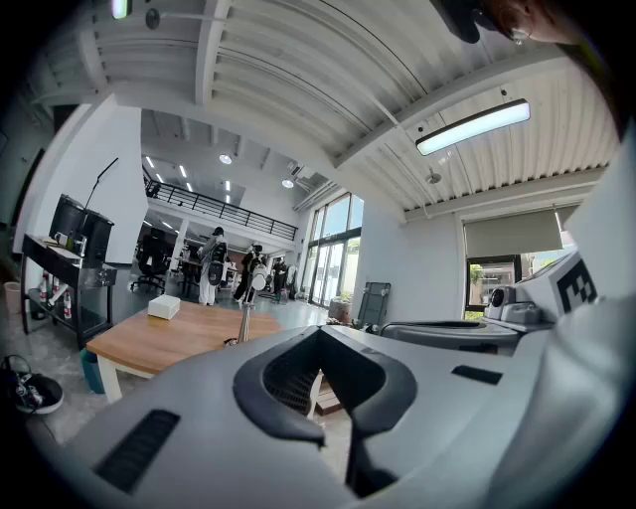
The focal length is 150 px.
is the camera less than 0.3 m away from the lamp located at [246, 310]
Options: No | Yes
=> No
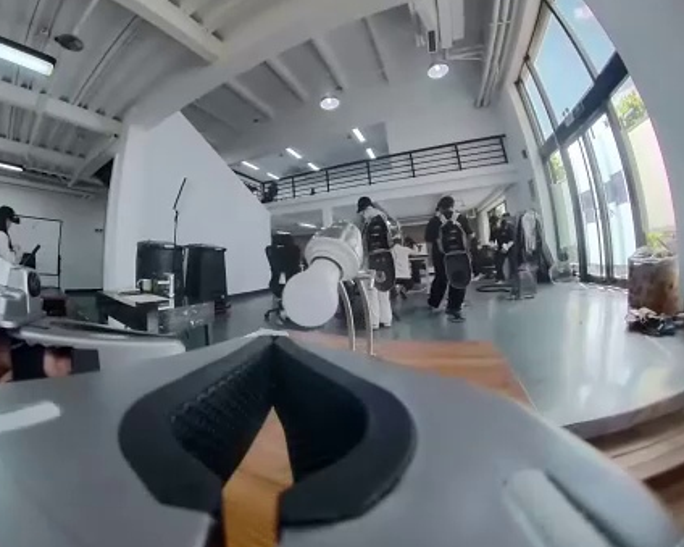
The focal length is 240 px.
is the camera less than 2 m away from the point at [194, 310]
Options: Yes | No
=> Yes
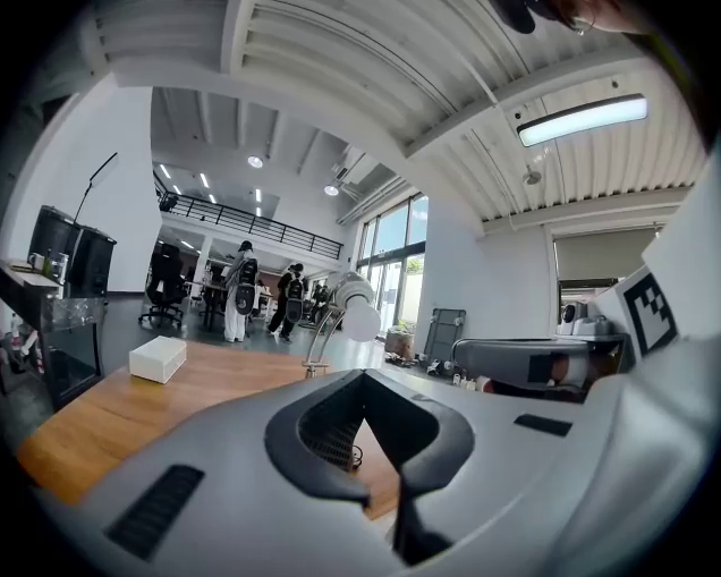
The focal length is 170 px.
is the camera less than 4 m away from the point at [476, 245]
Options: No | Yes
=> Yes
